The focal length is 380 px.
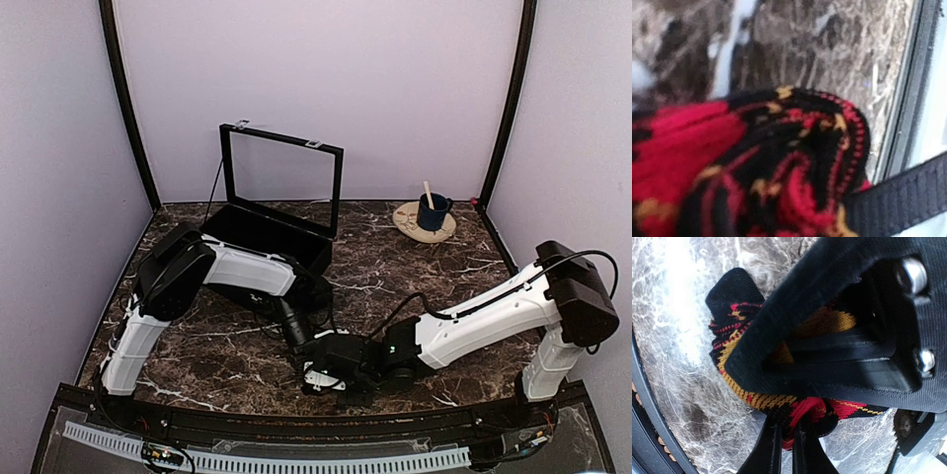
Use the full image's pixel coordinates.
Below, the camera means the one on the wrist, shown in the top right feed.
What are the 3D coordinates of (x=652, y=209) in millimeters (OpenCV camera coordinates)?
(-19, 12, 49)

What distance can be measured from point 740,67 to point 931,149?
0.19 meters

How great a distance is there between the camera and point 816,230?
0.191 ft

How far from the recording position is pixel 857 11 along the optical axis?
100mm

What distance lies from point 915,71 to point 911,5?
0.03m

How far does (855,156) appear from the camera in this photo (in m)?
0.07

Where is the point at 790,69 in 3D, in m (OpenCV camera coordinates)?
(0.000, -0.010, 0.077)

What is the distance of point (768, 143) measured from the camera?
61mm

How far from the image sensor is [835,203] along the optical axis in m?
0.06

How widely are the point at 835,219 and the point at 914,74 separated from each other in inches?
4.83

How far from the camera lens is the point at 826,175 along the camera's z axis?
0.06 meters

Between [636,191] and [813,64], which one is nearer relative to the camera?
[636,191]

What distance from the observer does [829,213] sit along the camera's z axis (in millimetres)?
61

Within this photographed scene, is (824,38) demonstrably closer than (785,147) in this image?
No

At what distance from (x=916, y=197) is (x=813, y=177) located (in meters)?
0.02

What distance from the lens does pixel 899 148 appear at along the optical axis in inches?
6.51
